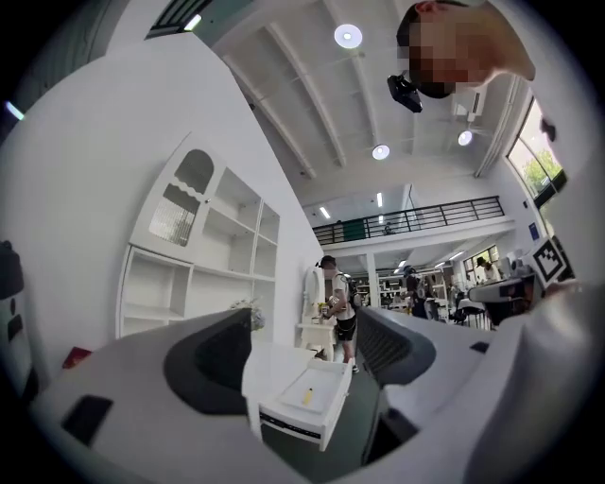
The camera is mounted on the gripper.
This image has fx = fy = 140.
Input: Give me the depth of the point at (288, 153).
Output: 5.02 metres
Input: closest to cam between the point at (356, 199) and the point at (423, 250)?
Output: the point at (423, 250)
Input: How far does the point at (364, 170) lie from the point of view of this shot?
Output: 5.23 metres
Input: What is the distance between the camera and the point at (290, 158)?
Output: 5.18 metres
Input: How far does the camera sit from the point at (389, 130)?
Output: 3.99 metres
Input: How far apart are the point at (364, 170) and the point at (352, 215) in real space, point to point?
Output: 2.15 metres
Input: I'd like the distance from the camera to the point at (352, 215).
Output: 6.64 metres
